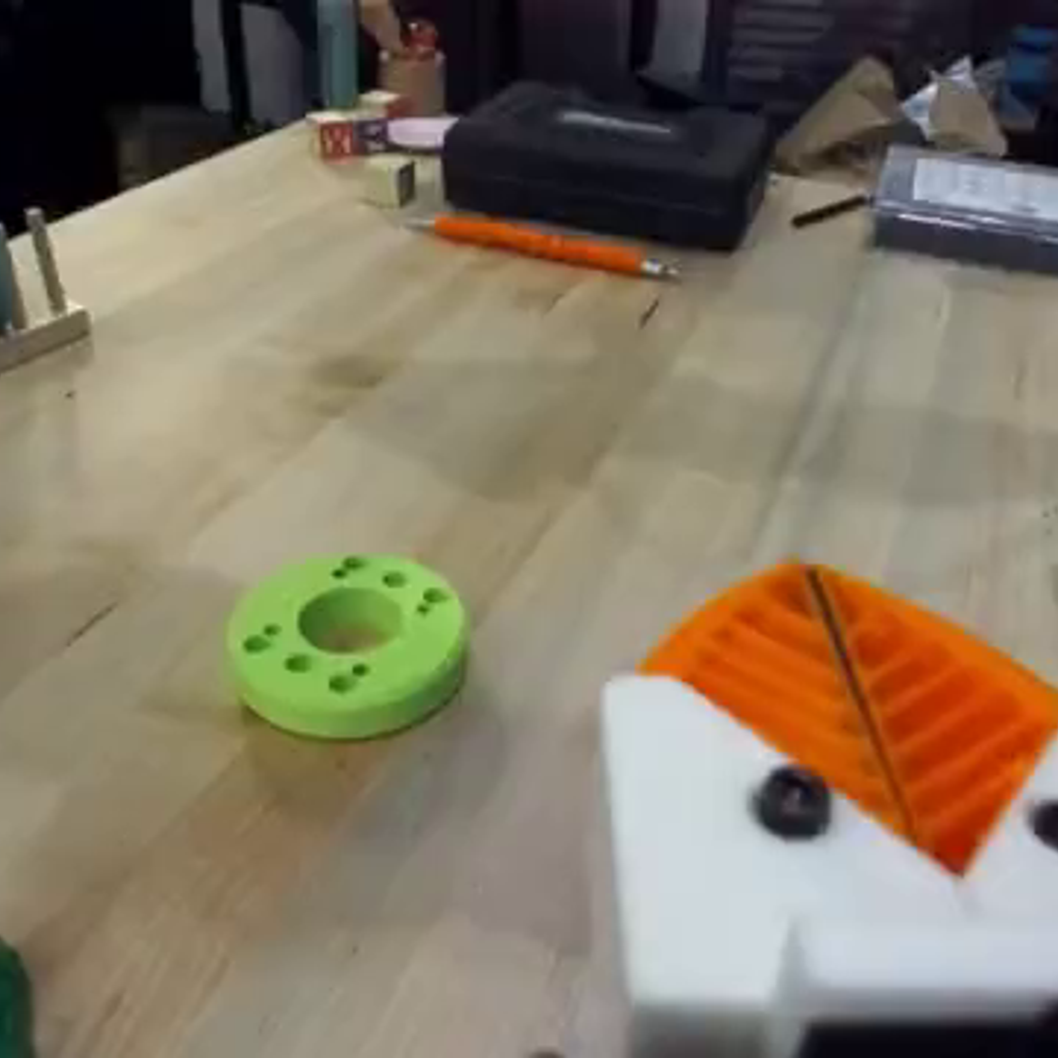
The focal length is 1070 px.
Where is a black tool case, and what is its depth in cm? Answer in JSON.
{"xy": [559, 160], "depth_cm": 78.1}
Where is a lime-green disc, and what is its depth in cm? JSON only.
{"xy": [345, 642], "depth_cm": 41.2}
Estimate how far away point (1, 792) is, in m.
0.35
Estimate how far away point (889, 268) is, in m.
0.77
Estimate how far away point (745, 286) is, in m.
0.73
